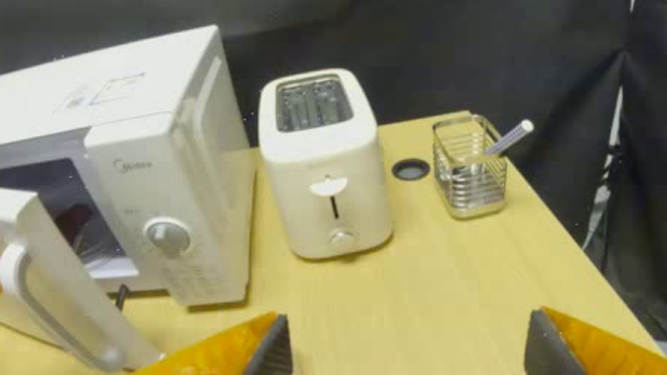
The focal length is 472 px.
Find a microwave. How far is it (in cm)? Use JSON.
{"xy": [100, 164], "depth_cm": 34.3}
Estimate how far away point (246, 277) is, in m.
0.482
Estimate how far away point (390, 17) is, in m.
0.840
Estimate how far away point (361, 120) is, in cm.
50.6
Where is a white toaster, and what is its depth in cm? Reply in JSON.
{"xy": [325, 164], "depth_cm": 46.8}
